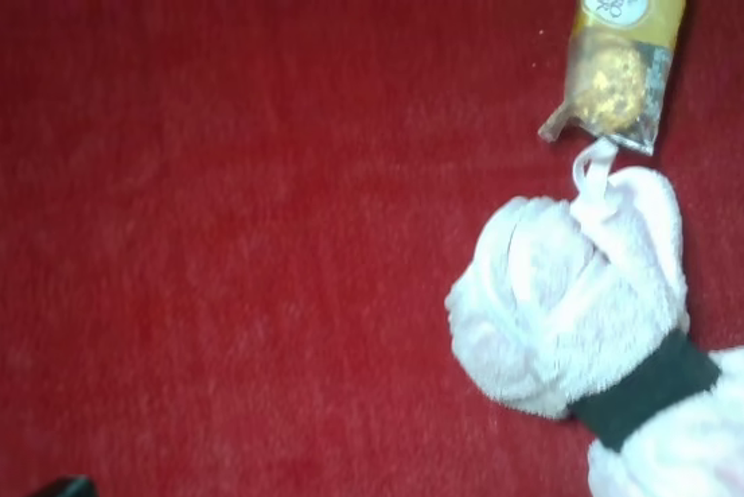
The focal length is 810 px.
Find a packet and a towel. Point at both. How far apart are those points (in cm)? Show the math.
Packet: pixel (616, 62), depth ≈ 35.7 cm
Towel: pixel (616, 391), depth ≈ 30.7 cm
Gap across the image ≈ 13.9 cm
Depth gap = 35.7 - 30.7 = 5.0 cm
Total distance = √(gap across the image² + depth gap²) = √(13.9² + 5.0²) = 14.8 cm
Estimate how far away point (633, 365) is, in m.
0.303
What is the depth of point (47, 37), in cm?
39.7
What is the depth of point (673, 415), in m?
0.300
